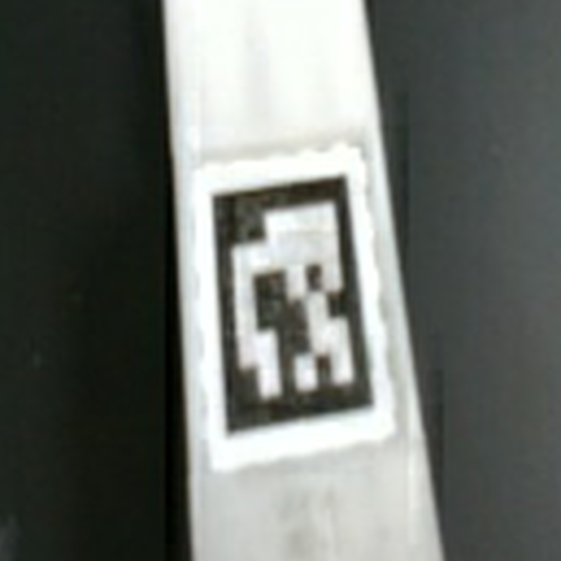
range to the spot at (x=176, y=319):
0.126 metres
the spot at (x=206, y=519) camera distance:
0.087 metres
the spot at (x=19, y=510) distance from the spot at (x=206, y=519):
0.046 metres
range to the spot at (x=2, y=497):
0.117 metres
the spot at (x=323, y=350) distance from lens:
0.094 metres
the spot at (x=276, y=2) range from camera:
0.106 metres
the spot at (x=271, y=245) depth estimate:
0.097 metres
